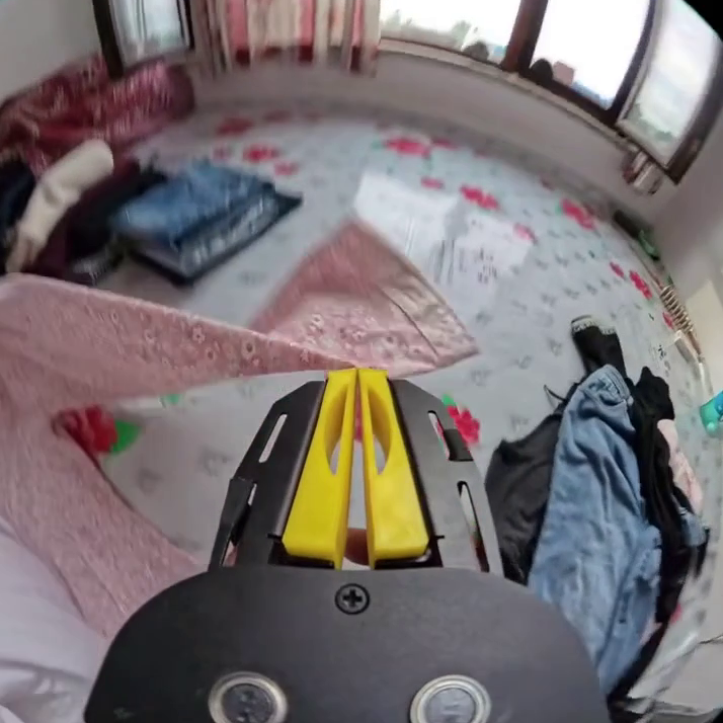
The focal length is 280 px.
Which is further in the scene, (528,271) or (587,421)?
(528,271)

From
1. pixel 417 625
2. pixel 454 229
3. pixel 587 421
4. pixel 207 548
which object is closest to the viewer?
pixel 417 625

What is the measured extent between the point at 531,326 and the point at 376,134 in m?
0.954

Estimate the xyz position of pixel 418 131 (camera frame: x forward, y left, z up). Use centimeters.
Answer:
(101.0, -26.8, 100.7)

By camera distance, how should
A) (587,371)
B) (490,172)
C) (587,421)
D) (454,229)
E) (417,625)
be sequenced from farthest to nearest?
(490,172) > (454,229) > (587,371) > (587,421) > (417,625)

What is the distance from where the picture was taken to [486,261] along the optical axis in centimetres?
65.6

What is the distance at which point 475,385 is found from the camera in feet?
1.637

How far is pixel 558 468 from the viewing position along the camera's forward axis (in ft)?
1.309

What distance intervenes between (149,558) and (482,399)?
62.1 centimetres

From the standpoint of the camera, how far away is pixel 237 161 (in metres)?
0.772

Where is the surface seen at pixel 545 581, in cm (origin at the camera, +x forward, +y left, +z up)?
(29.7, -28.6, -32.1)

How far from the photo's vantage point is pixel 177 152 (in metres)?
0.816

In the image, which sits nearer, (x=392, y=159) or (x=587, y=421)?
(x=587, y=421)

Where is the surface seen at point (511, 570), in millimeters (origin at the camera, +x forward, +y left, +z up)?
(313, -226, -296)

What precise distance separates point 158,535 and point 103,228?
2.221 feet

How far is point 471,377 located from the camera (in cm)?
50.5

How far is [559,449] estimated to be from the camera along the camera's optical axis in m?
0.416

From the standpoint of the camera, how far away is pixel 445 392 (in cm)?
48.3

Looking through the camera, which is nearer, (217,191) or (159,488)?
(159,488)

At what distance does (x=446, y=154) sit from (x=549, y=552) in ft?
4.094

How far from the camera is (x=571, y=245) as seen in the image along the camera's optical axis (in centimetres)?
78.2

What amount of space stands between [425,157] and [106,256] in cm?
106.1

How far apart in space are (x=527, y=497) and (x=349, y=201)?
30.46 inches
